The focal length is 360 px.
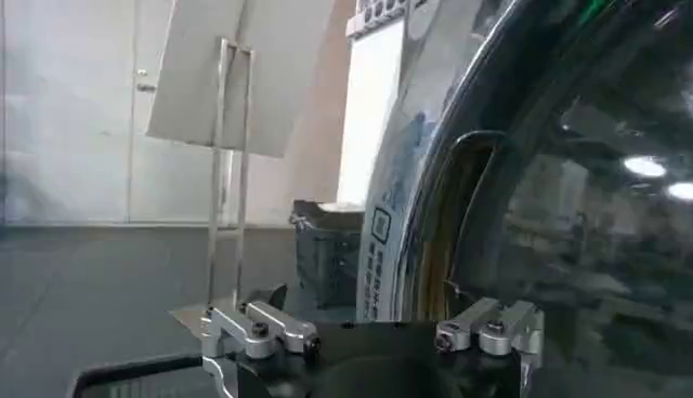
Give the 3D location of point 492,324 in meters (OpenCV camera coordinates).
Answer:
(0.054, 0.045, 0.137)

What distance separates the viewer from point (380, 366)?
11.9cm

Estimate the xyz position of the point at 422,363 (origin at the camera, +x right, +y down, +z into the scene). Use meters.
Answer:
(0.024, 0.053, 0.120)

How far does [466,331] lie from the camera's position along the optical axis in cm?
13.1

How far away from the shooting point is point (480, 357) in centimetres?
12.5

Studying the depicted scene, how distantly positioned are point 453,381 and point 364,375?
1.12 inches

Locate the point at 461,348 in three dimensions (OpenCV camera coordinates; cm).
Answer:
(4.0, 5.2, 12.9)

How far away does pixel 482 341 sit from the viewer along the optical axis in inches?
5.10

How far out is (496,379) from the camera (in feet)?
0.382

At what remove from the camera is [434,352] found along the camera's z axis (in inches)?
5.05

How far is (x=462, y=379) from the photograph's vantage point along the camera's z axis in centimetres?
11.5

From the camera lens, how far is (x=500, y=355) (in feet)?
0.412

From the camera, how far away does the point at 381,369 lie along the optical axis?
0.118 m
